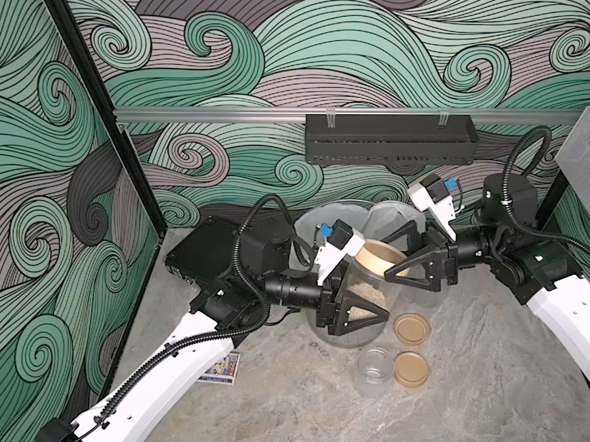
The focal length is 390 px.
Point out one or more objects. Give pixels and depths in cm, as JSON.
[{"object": "small colourful card box", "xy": [225, 372], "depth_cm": 91.1}]
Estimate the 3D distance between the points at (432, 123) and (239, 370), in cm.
75.9
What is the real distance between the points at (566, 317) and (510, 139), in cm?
71.6
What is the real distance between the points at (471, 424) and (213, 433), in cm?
55.8
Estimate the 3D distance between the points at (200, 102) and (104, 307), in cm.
56.2
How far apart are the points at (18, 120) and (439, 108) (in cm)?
87.8
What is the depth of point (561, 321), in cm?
47.8
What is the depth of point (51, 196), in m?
0.794
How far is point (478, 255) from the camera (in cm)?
56.0
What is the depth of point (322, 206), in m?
0.892
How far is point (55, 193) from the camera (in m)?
0.807
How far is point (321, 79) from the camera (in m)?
0.913
